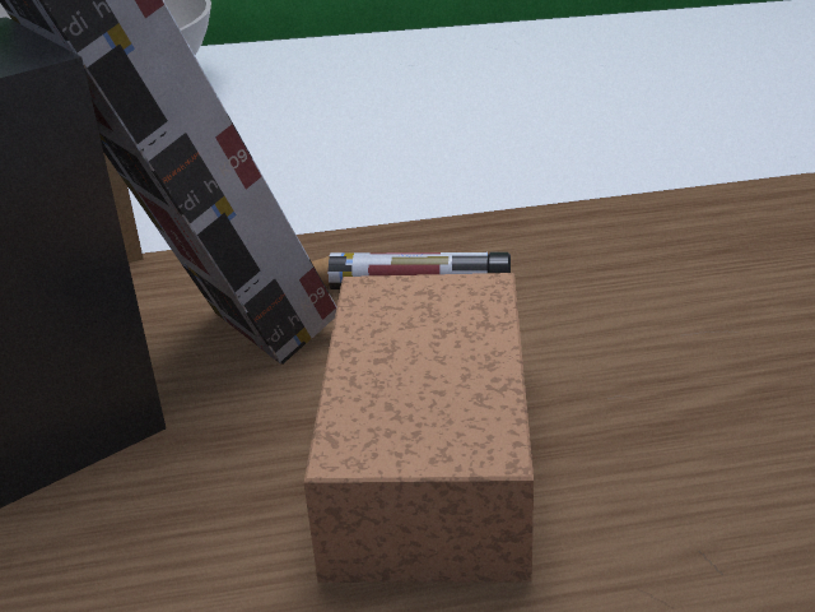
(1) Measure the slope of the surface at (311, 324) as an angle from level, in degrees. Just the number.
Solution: 90
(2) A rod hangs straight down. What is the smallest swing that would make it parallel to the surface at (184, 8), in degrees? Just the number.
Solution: 23
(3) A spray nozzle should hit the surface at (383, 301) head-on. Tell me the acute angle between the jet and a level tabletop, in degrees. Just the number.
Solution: 90
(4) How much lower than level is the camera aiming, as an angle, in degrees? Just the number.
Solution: 32
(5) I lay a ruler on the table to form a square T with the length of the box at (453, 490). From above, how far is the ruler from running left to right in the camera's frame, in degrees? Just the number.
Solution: 4
